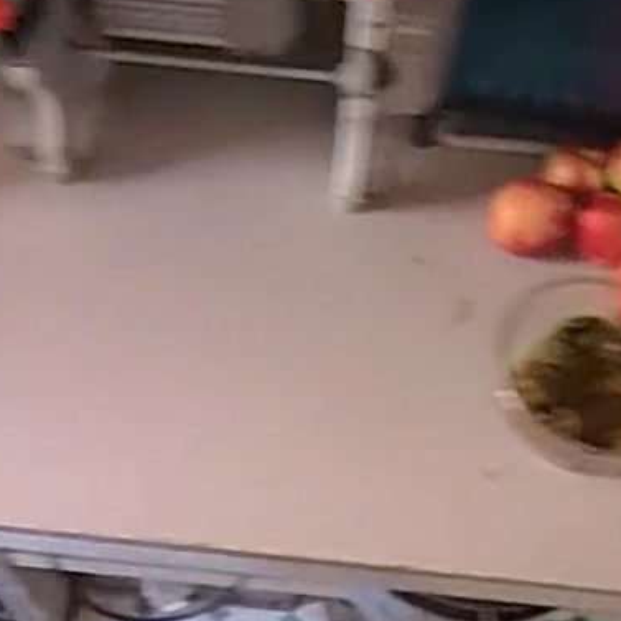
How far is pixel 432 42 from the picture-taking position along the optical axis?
59.7cm

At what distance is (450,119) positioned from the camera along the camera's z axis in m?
0.798

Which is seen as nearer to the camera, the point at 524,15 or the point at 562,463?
the point at 562,463

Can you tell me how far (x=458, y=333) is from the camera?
0.743 m

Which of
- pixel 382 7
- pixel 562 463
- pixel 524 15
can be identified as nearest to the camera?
pixel 382 7

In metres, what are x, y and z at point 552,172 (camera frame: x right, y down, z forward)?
(0.196, -0.112, 0.773)

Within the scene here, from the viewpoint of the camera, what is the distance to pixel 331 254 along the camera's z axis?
789mm

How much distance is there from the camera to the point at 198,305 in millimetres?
789

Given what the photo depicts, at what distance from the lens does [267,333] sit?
2.549ft

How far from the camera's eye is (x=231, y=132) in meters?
0.788

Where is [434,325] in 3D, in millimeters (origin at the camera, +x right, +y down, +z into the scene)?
(96, 11, 749)

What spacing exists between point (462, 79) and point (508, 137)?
0.064 metres

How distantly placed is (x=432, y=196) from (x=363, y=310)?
0.128 m

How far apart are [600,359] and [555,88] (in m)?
0.225

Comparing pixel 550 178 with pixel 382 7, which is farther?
pixel 550 178

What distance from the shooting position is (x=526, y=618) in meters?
0.825

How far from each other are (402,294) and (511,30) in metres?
0.227

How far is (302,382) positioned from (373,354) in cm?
5.9

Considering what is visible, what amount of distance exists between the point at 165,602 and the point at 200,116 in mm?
597

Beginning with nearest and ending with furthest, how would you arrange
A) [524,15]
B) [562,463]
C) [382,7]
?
[382,7]
[562,463]
[524,15]

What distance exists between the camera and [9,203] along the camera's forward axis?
784 mm

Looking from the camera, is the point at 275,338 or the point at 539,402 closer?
the point at 539,402

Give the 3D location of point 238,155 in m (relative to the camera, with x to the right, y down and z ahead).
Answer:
(-0.060, -0.129, 0.799)
